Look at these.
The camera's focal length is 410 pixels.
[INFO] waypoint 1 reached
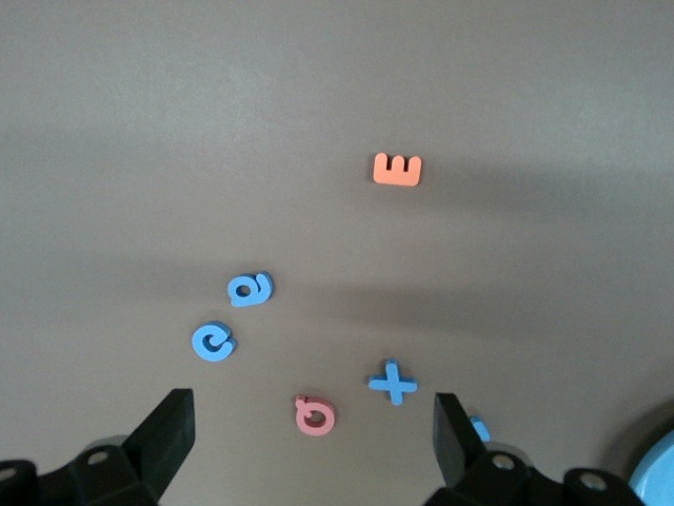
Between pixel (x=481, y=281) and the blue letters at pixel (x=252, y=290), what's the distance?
Best guess: 17.4 cm.
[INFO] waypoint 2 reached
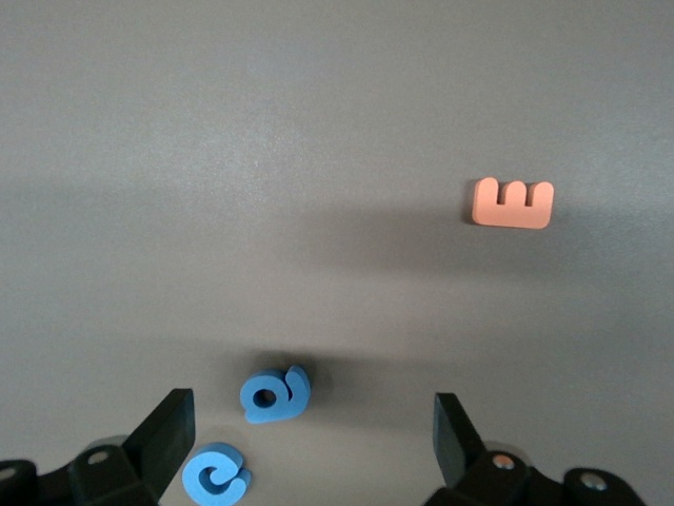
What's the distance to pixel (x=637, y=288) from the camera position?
Roughly 18.5 cm from the viewpoint.
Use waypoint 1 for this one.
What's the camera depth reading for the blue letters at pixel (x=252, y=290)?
Estimated at 31.2 cm.
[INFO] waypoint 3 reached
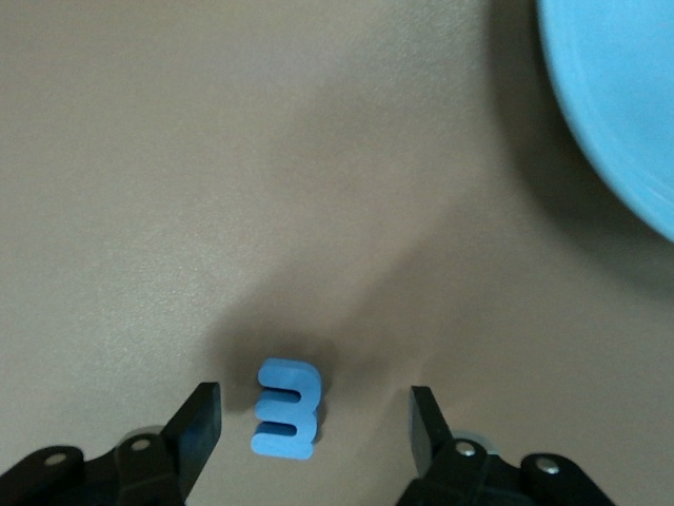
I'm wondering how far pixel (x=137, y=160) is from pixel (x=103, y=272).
My estimate is 4.4 cm.
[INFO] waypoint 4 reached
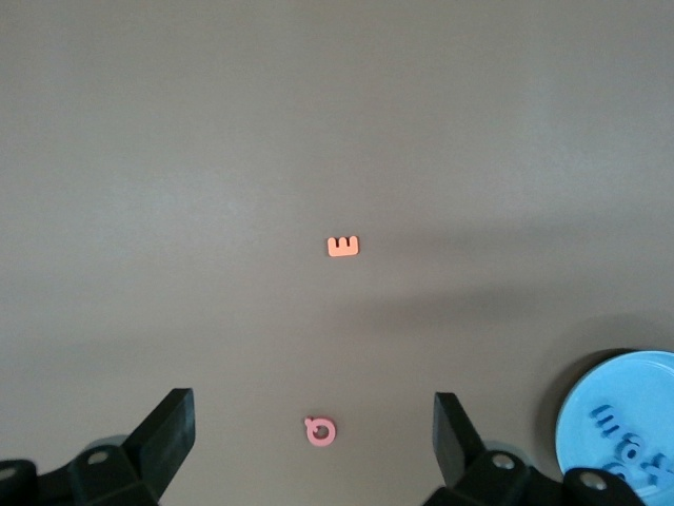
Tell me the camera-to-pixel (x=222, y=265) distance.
44.9 cm, roughly.
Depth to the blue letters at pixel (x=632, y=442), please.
Maybe 45.9 cm.
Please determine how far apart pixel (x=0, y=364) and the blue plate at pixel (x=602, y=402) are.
Roughly 68.5 cm.
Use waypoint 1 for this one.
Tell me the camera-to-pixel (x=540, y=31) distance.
It's roughly 26.2 cm from the lens.
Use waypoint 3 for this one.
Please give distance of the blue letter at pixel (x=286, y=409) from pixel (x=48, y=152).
It comes to 12.9 cm.
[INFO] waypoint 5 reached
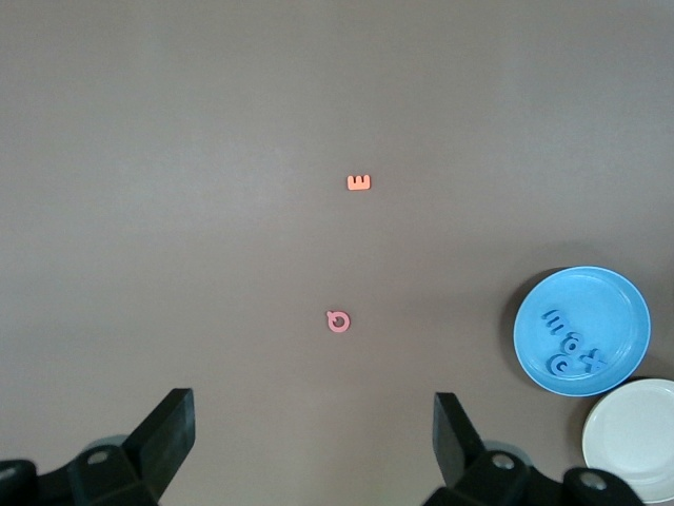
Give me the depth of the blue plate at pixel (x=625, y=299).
About 59.9 cm.
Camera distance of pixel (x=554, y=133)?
Roughly 58.6 cm from the viewpoint.
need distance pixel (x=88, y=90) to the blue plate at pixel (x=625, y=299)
That's roughly 85.6 cm.
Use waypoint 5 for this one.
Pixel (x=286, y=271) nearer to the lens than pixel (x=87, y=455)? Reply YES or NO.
NO.
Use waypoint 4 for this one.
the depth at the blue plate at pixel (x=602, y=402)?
It's about 46.3 cm away.
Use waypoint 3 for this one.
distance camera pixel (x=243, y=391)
Its depth is about 16.0 cm.
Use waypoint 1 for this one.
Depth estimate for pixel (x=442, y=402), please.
Maybe 13.8 cm.
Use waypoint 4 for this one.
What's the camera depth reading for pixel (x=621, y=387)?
Around 46.1 cm.
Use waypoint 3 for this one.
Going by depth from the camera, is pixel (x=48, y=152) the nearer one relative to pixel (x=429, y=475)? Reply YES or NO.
NO.
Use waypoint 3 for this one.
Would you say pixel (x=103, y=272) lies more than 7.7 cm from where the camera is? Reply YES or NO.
YES.
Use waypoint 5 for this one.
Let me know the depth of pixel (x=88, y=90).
Close to 60.4 cm.
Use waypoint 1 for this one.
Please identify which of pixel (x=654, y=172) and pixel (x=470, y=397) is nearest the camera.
Pixel (x=654, y=172) sits closer.
